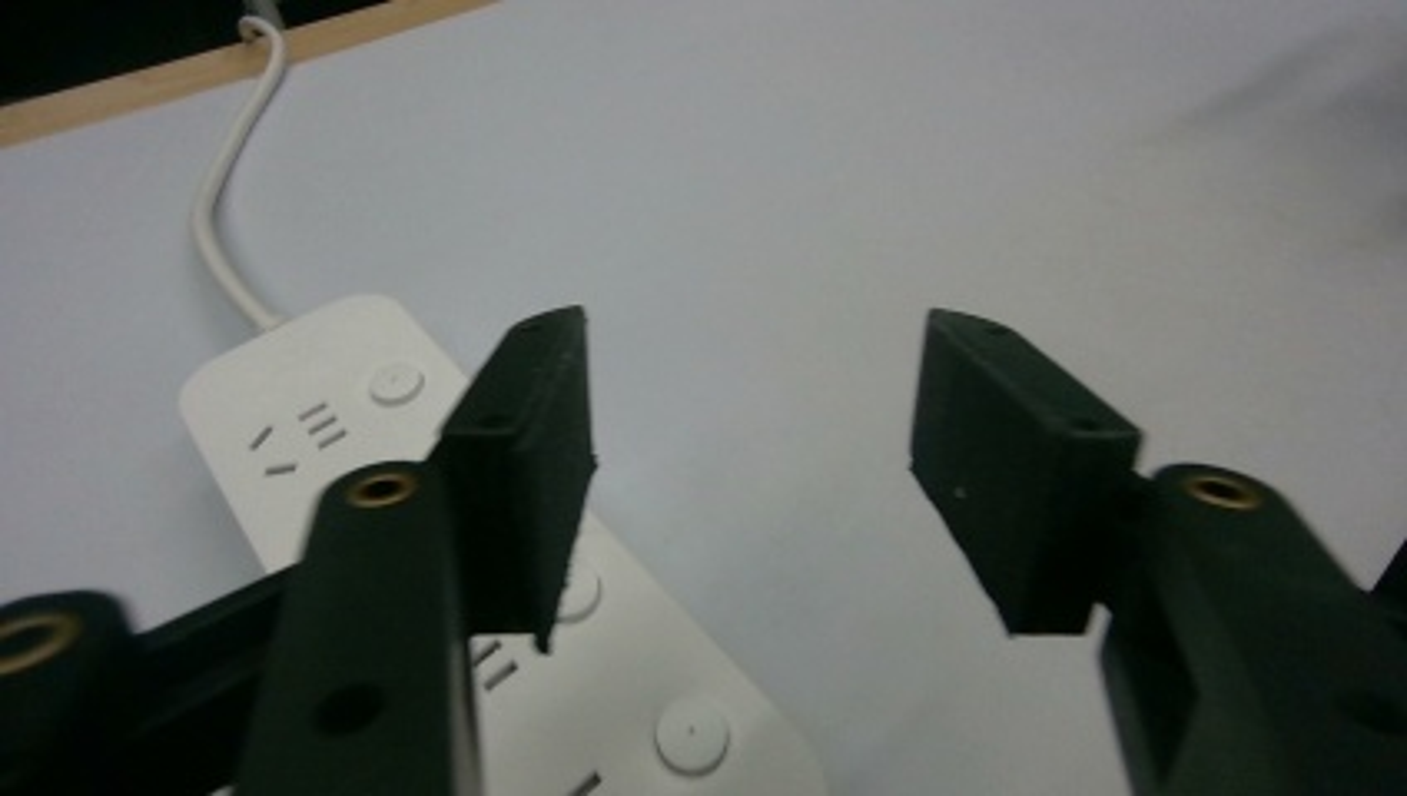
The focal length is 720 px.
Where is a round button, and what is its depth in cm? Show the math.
Location: (691, 731)
Endpoints: (658, 736), (728, 736)
Span in the image = 728 - 658 = 70 px
Physical span ≈ 1.4 cm
Distance = focal length * physical span / span in the image = 720 * 1.4 / 70 = 14.4 cm
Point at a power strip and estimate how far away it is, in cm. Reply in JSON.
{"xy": [628, 714], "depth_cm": 14.9}
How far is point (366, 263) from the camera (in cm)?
29.1
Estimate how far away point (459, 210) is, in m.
0.314
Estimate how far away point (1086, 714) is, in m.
0.176
